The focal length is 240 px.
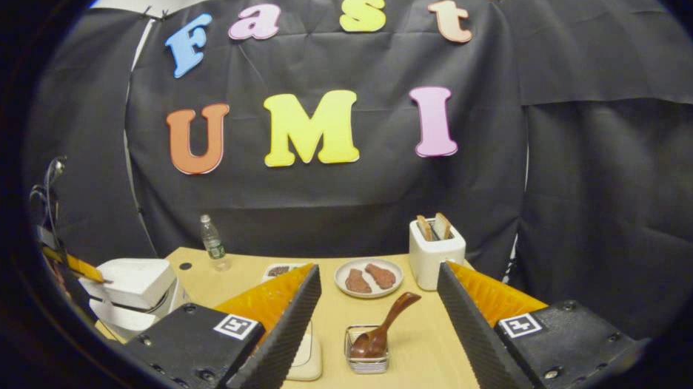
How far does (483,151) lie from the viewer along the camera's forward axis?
840mm

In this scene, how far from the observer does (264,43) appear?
30.30 inches

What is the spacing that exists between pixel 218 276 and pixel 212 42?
3.498 feet

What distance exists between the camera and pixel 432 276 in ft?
1.805

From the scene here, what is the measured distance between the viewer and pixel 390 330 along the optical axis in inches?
17.90

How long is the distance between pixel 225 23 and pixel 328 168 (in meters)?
0.923

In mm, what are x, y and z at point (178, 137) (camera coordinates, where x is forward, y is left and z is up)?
(796, 724, 248)

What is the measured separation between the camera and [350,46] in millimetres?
787

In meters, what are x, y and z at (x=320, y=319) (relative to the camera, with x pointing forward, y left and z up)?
(0.512, 0.073, -0.352)

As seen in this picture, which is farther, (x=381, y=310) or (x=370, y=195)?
(x=370, y=195)

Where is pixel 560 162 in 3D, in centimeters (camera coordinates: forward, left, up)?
(62.5, -81.0, 12.0)

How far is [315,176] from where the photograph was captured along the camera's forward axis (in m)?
0.877

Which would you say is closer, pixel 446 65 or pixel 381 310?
pixel 381 310

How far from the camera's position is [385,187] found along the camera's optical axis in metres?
0.870

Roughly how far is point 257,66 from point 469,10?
1080 mm

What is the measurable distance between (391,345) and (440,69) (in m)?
1.073

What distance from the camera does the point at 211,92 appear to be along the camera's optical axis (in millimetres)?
783

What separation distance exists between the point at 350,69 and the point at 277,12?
51.0 cm

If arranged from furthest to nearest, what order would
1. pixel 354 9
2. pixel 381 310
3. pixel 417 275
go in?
pixel 354 9, pixel 417 275, pixel 381 310

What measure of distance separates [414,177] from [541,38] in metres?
0.959

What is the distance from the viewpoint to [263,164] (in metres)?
0.871

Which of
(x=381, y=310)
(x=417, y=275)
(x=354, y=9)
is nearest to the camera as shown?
(x=381, y=310)

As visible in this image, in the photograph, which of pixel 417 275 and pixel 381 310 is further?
pixel 417 275
